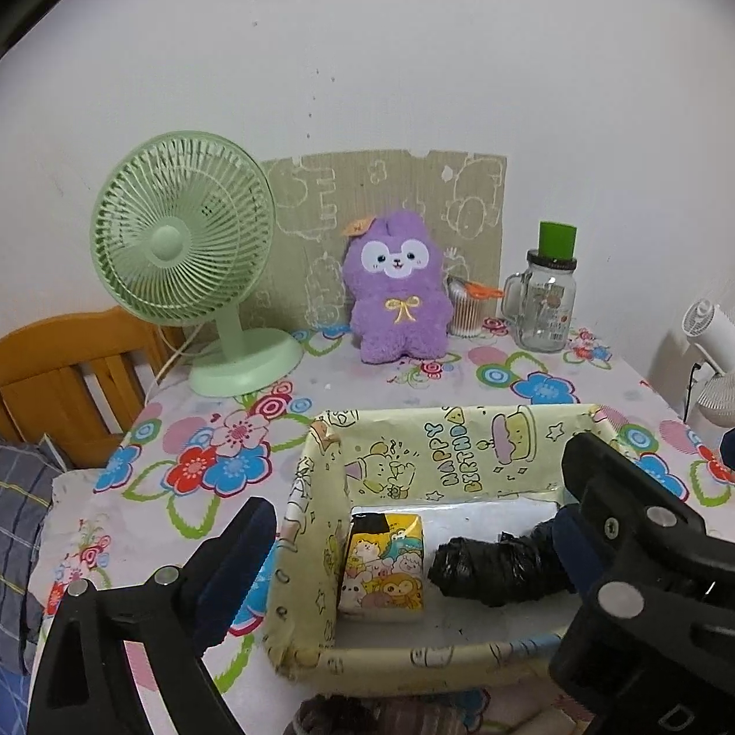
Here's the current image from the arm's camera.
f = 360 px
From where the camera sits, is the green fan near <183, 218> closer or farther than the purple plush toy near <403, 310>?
Closer

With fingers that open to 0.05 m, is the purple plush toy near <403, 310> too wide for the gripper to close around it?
Yep

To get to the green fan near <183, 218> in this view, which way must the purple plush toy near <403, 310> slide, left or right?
Left

